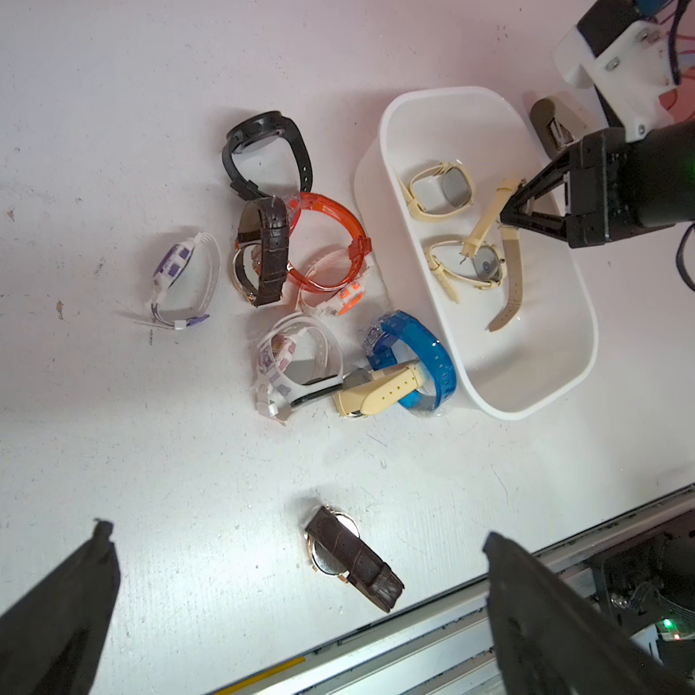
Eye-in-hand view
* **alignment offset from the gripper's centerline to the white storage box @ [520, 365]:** right: 21.7 cm and down: 10.0 cm
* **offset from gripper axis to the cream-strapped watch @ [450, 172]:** right: 14.5 cm and up: 5.7 cm
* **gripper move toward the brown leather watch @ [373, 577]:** right: 4.6 cm, down: 13.4 cm and forward: 8.5 cm
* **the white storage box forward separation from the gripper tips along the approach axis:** 26.3 cm
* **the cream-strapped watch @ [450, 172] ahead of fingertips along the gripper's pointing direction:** 32.7 cm
